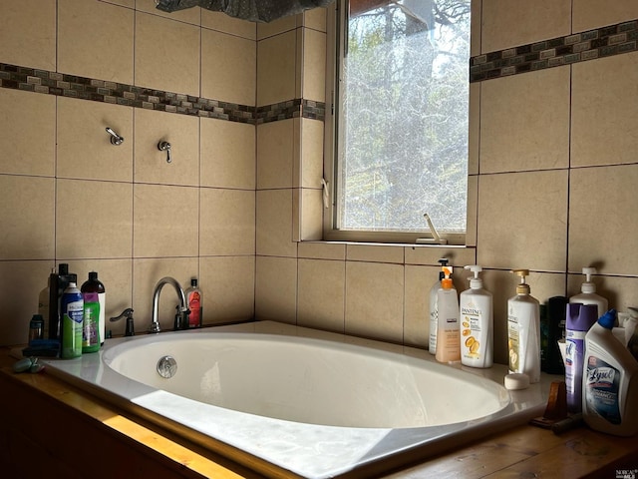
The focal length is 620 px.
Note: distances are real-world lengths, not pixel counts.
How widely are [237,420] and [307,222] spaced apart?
1470mm

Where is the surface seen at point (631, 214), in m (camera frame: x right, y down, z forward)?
(0.85, -0.07, 1.69)

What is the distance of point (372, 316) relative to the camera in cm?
241

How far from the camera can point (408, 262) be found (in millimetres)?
2270

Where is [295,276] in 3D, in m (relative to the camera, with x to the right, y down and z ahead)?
(-0.10, 0.16, 2.75)

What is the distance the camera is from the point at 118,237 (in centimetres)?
247

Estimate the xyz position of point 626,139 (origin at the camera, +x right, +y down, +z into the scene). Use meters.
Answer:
(0.84, -0.27, 1.71)

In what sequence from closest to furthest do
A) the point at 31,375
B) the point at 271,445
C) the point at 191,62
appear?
the point at 271,445 < the point at 31,375 < the point at 191,62

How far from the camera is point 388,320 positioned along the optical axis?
236cm

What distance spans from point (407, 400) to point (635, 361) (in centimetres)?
76

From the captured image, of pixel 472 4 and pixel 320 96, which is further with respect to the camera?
pixel 320 96

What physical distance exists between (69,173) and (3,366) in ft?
2.47

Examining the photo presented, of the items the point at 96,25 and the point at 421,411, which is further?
the point at 96,25

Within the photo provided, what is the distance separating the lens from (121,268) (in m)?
2.48

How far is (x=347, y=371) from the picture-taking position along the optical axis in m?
2.21

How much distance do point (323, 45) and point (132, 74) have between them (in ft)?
2.79

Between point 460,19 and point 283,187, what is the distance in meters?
1.02

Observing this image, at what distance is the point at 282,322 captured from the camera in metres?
2.81

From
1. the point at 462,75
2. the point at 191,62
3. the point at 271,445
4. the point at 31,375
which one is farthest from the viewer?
the point at 191,62

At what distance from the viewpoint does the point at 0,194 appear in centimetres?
218

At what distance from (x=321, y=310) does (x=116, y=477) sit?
4.40 ft

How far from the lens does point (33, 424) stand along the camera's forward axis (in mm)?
1744
